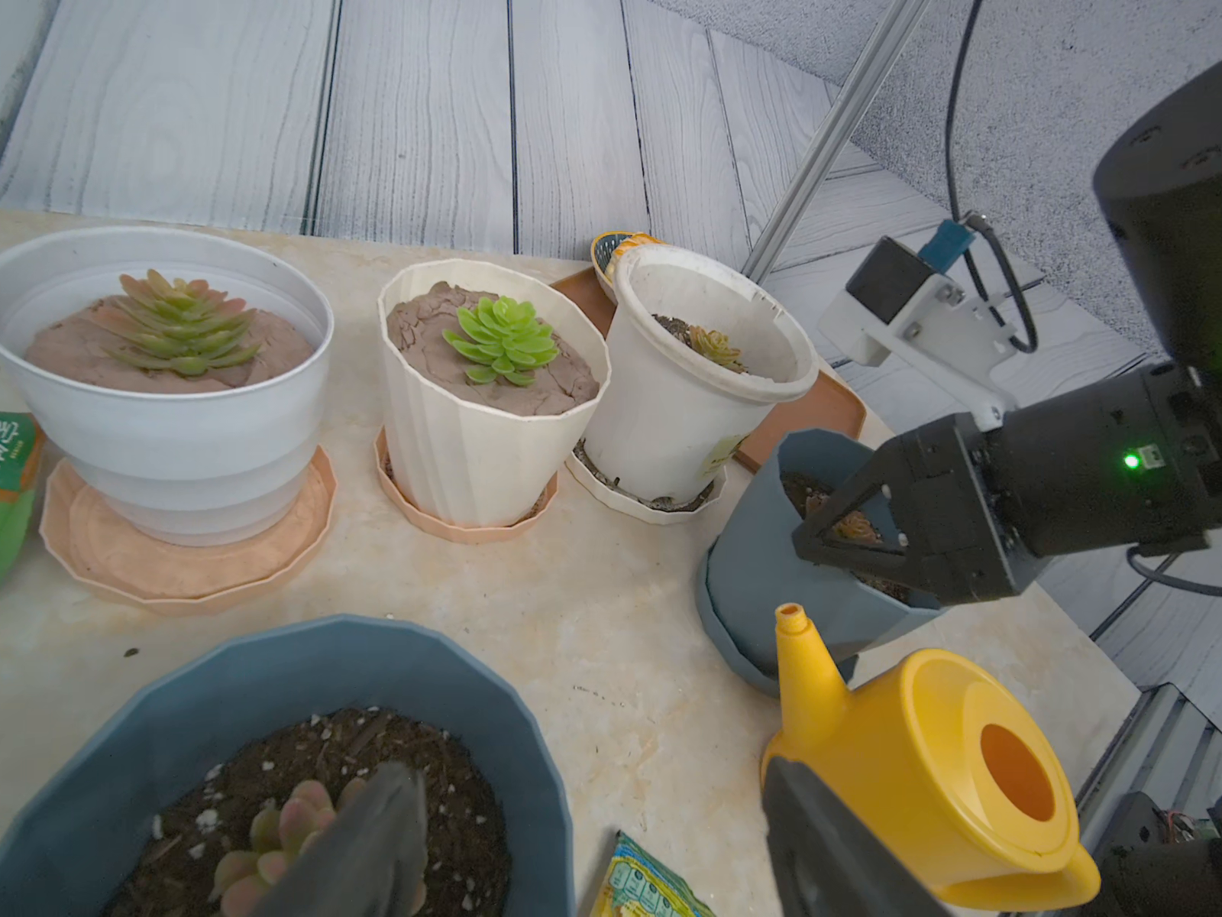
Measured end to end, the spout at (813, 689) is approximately 6.7 centimeters.
